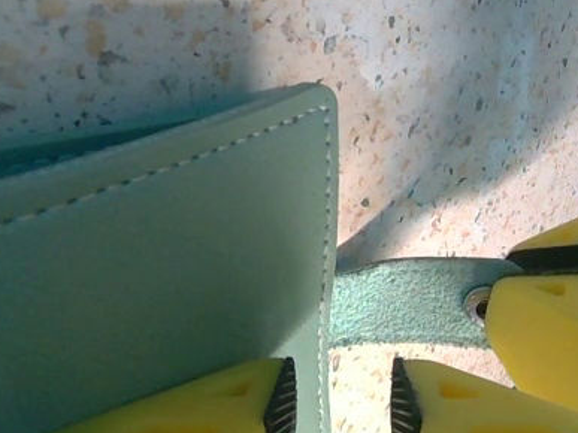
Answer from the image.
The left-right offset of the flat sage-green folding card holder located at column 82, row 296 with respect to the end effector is 3 centimetres to the left.
